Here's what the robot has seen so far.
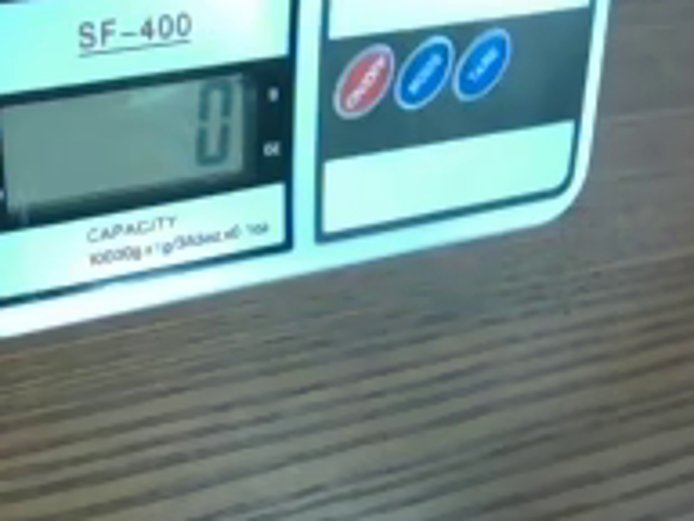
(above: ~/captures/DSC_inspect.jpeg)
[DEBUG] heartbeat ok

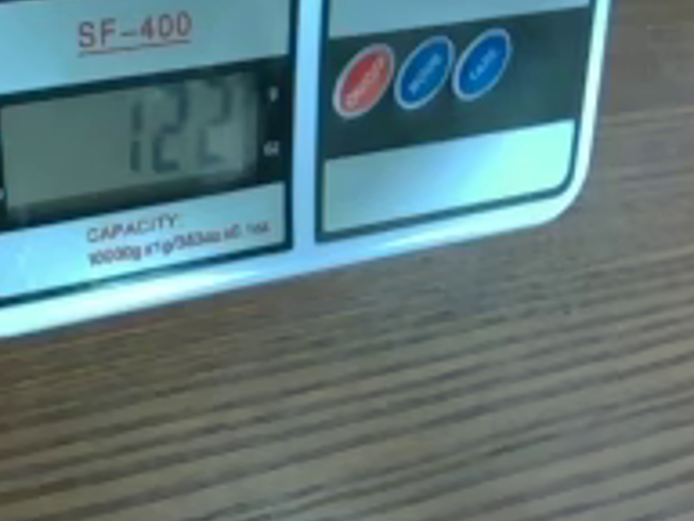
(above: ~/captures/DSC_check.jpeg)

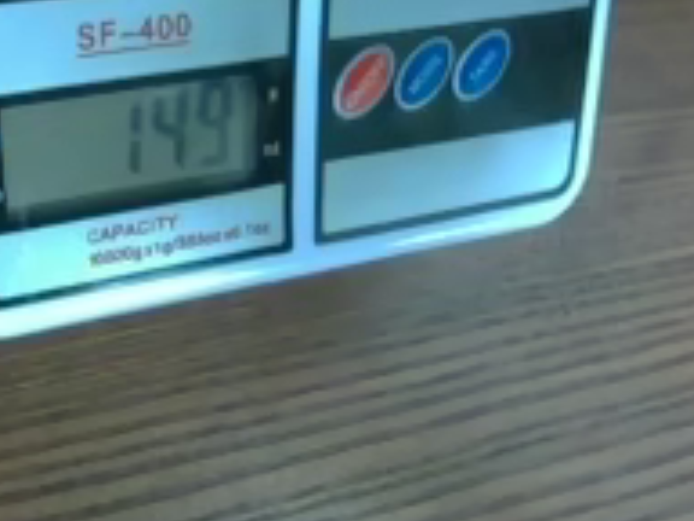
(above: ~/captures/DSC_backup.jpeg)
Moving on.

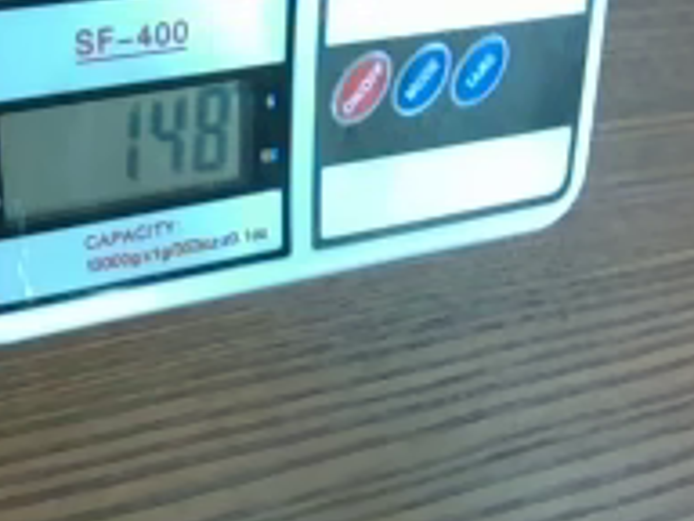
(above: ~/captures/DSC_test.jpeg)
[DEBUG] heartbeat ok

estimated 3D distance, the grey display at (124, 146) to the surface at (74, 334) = 4.3 cm
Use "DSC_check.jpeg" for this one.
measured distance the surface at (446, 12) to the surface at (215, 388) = 8.9 cm
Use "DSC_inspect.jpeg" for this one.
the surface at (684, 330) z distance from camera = 33.6 cm
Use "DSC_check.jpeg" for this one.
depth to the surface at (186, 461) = 25.4 cm
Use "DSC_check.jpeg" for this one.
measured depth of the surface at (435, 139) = 25.7 cm
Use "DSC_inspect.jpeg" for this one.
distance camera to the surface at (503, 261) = 29.7 cm
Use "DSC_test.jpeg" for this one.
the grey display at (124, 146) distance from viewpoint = 21.4 cm
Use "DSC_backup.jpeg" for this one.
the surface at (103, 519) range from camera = 24.3 cm
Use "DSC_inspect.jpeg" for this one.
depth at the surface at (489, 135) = 26.5 cm
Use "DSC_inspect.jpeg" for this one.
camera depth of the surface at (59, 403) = 23.4 cm
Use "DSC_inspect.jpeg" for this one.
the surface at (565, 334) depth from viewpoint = 31.2 cm
